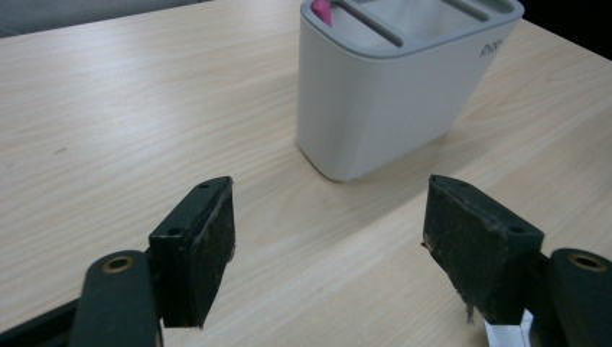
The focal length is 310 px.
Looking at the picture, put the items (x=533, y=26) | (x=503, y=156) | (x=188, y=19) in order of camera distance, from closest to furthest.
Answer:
(x=503, y=156)
(x=188, y=19)
(x=533, y=26)

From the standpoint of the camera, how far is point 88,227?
0.204 m

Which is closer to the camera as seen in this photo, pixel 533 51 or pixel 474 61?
pixel 474 61

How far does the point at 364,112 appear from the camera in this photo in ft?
0.609

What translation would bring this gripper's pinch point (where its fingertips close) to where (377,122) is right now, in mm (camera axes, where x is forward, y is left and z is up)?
(85, -36, 40)

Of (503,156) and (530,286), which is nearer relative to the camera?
(530,286)

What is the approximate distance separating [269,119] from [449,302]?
20.1cm

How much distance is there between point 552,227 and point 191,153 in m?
0.287

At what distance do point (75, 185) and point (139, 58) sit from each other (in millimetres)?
166

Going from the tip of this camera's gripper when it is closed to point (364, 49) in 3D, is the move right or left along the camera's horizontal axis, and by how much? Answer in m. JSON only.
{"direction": "right", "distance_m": 0.020}

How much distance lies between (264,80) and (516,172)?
0.821 ft

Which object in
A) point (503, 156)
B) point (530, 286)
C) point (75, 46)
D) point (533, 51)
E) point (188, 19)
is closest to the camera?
point (530, 286)

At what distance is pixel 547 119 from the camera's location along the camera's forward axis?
0.325 m

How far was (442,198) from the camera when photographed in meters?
0.090

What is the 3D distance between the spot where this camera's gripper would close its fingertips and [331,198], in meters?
0.124

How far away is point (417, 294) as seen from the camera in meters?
0.197

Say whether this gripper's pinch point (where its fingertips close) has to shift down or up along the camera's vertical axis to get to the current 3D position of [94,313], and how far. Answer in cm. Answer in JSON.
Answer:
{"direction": "down", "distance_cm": 1.6}

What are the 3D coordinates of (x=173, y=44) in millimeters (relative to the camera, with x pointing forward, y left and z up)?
(349, 148, 145)

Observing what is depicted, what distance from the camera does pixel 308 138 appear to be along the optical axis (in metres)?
0.241

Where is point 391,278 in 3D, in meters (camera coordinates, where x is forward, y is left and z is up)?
(0.202, -0.055, -0.067)

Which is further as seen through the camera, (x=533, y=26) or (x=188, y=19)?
(x=533, y=26)

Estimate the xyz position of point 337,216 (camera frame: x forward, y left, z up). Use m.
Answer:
(0.228, -0.022, -0.031)

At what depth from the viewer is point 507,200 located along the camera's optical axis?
251 millimetres

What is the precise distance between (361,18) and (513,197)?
0.616 ft

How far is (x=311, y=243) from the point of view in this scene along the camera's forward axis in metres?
0.212

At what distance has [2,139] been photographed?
24.3cm

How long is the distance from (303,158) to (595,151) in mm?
284
